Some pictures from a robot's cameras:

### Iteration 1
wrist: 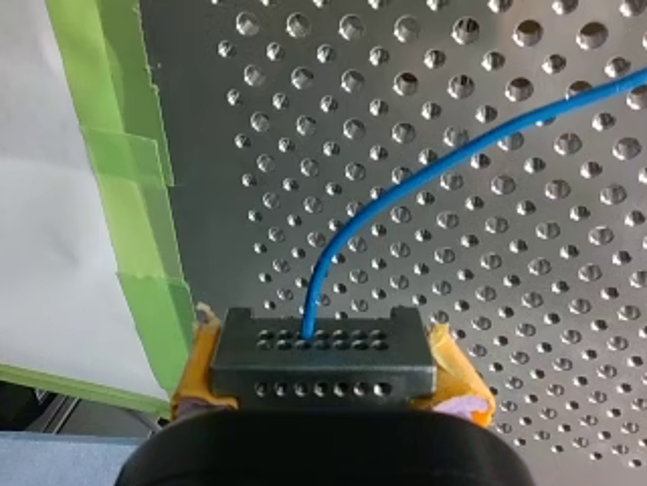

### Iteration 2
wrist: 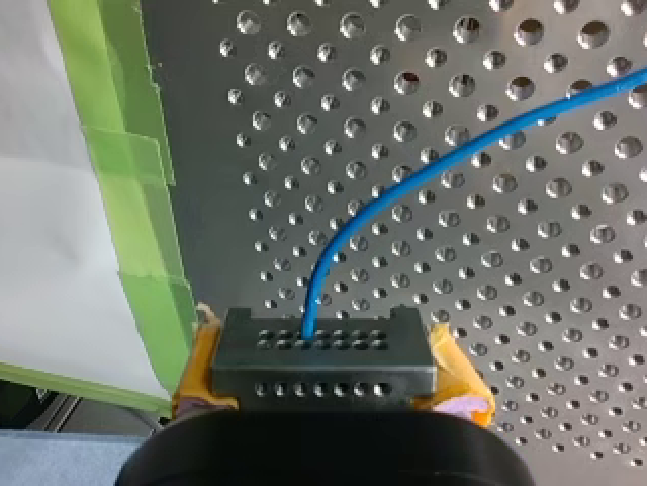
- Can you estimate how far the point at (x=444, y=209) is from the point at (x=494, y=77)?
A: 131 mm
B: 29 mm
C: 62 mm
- C: 62 mm
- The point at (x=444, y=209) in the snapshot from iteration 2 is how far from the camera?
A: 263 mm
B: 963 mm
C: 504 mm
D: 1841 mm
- A: 263 mm
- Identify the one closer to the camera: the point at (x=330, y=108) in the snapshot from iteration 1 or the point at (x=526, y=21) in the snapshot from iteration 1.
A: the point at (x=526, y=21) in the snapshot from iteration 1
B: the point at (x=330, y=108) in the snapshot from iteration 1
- A: the point at (x=526, y=21) in the snapshot from iteration 1
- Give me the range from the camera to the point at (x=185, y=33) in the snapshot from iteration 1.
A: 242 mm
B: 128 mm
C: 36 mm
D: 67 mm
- A: 242 mm
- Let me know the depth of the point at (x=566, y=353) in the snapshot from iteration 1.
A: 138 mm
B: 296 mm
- B: 296 mm
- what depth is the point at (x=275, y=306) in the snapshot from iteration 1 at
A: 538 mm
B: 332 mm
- B: 332 mm
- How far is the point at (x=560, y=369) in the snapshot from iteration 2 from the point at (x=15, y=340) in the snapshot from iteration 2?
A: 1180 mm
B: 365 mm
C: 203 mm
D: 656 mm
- B: 365 mm
